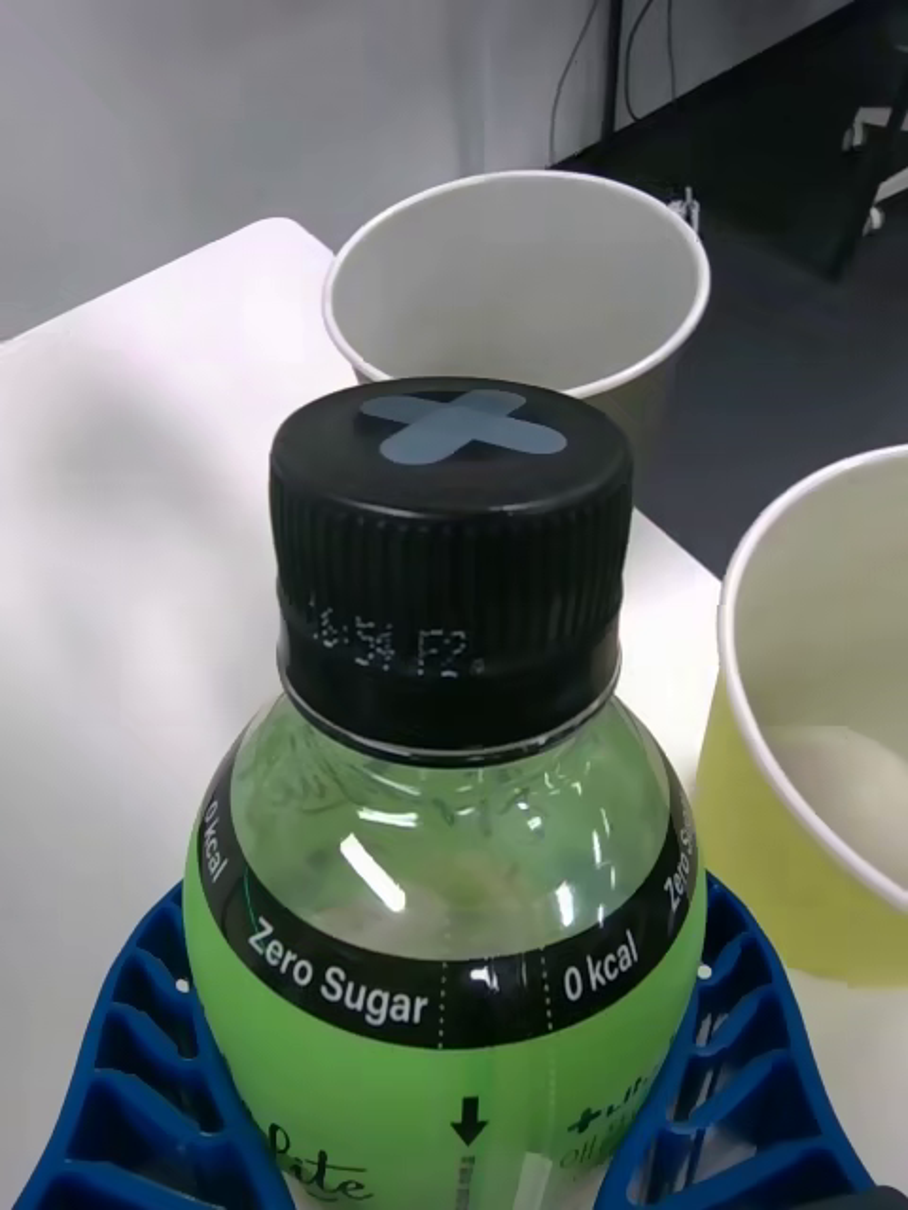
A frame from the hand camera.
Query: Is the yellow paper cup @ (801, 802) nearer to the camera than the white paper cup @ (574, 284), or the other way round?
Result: The yellow paper cup
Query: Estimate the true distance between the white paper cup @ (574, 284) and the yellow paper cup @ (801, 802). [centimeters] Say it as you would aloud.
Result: Thirty-nine centimetres
